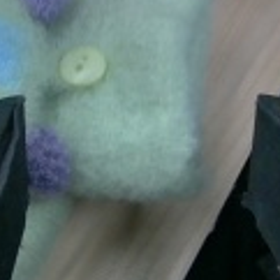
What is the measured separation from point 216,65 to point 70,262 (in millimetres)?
79

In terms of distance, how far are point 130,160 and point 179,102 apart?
20mm

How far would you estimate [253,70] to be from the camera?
168 millimetres

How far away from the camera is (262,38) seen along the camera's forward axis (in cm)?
17.4

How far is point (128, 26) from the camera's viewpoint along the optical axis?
137 mm

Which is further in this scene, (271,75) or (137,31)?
(271,75)

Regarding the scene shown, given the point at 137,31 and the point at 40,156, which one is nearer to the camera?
the point at 40,156

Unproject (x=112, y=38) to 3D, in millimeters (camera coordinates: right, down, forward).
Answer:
(-8, -28, 135)

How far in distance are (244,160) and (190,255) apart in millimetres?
33

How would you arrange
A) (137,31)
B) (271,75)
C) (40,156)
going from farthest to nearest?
(271,75), (137,31), (40,156)

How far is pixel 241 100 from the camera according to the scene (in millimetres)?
162

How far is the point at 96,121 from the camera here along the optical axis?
0.414 ft

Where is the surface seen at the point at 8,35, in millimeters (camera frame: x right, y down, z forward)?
(-33, -26, 120)

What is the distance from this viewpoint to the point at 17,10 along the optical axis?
0.404ft

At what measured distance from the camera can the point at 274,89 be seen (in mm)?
165

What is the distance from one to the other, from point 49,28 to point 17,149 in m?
0.05

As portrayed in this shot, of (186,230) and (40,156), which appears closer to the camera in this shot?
(40,156)

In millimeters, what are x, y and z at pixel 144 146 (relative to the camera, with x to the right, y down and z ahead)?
(1, 2, 125)

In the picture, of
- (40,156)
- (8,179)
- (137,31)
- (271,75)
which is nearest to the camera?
(8,179)

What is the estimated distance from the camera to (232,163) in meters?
0.15

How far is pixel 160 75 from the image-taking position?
132mm

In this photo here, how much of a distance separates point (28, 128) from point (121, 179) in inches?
1.21
